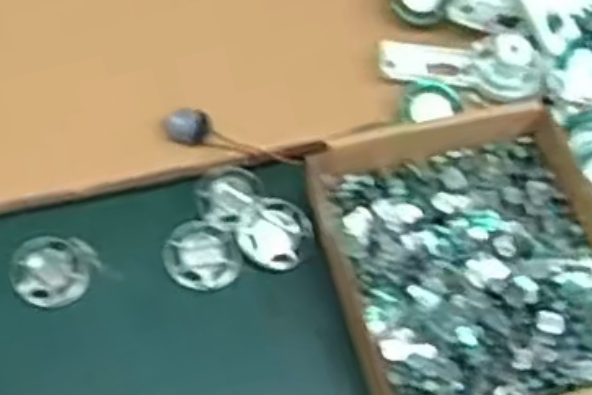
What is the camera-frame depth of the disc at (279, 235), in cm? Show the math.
Opposite edges: (234, 235), (313, 235)
True size across the view ≈ 4.5 cm
Size in pixels = 313 − 234 = 79 px
Focal length ≈ 950 px
Depth = focal length × true size / size in pixels = 950 × 4.5 / 79 = 54.1 cm
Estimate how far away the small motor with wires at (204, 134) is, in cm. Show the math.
Opposite edges: (160, 125), (301, 155)
True size across the view ≈ 8.4 cm
Size in pixels = √((301 − 160)² + (155 − 125)²) = 144 px
Depth = focal length × true size / size in pixels = 950 × 8.4 / 144 = 55.4 cm
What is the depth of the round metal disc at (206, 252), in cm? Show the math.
Opposite edges: (162, 258), (241, 258)
True size across the view ≈ 4.5 cm
Size in pixels = 241 − 162 = 79 px
Depth = focal length × true size / size in pixels = 950 × 4.5 / 79 = 54.1 cm
